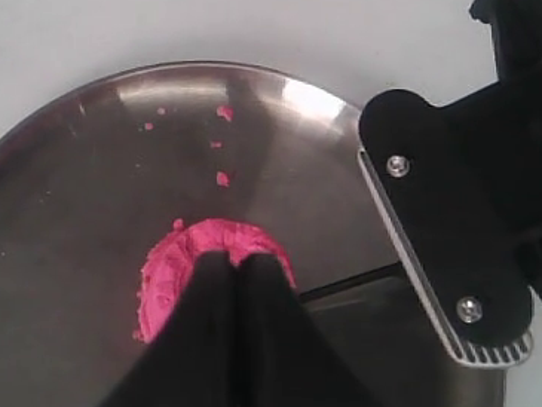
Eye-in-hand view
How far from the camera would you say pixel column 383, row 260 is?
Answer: Somewhere near 366 mm.
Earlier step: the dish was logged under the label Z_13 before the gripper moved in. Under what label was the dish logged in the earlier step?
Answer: Z_13
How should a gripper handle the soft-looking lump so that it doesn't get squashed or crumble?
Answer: Grip it gently and slowly
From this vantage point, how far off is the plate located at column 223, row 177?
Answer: Looks like 376 mm.
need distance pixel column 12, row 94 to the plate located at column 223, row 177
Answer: Roughly 127 mm in a straight line.
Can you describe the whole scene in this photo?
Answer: A round, shiny metal dish sits on a pale surface, with a bright pink, crumbly-looking lump and a few small pink bits in it. Black gripper parts reach in from the right and the bottom, with two screws visible on the right-hand part.
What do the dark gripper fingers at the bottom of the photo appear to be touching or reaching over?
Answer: The bright pink lump
